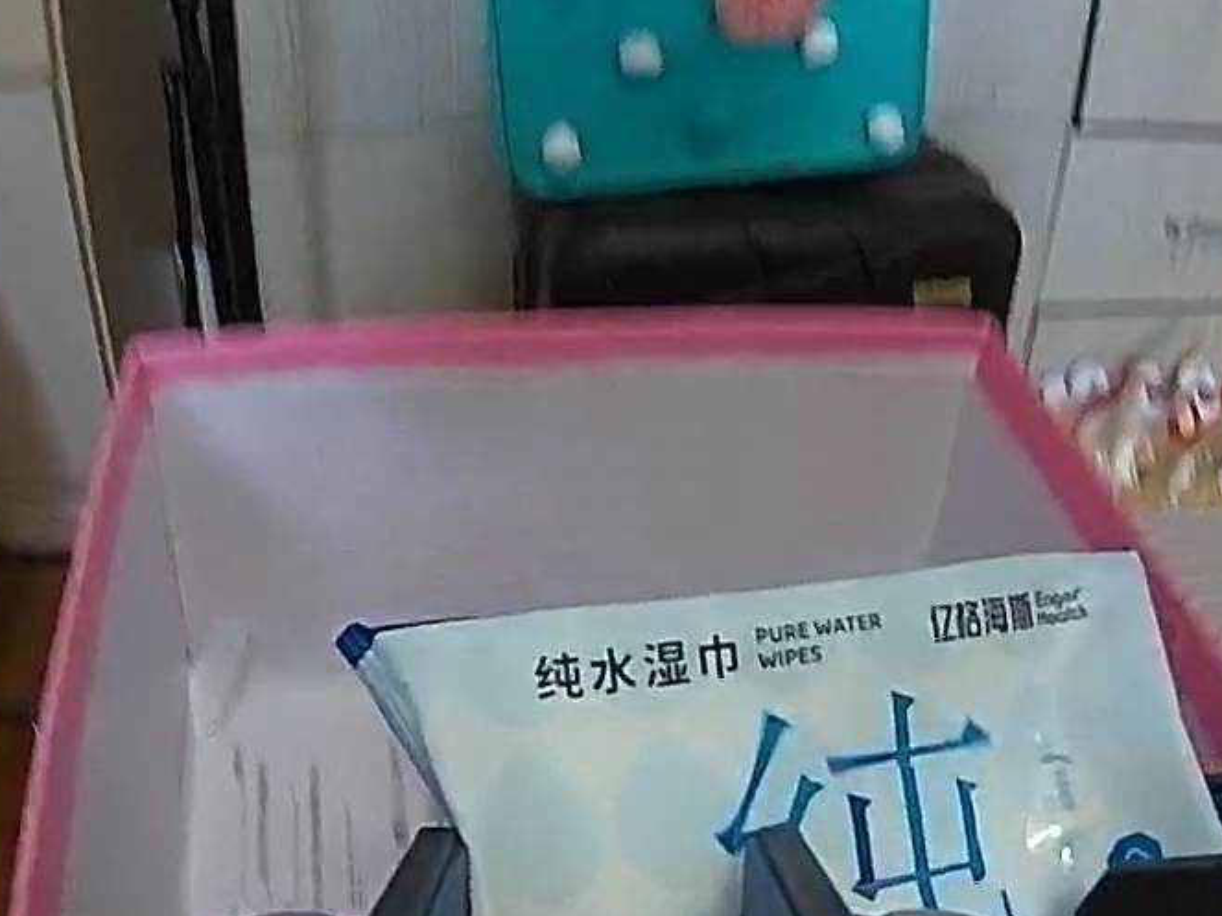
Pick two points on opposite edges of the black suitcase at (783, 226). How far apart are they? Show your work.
Real size ≈ 36.4 cm
Opposite edges: (515, 216), (1021, 236)
Apparent size = √((1021 − 515)² + (236 − 216)²) = 506 px
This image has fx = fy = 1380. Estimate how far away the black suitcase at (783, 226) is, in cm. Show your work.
Distance from the camera = focal length × real size / apparent size = 1380 × 36.4 / 506 = 99.3 cm
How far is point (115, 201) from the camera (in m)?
1.213
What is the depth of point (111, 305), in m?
1.235
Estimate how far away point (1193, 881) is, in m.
0.144
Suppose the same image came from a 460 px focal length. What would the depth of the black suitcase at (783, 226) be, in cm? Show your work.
Distance from the camera = focal length × real size / apparent size = 460 × 36.4 / 506 = 33.1 cm
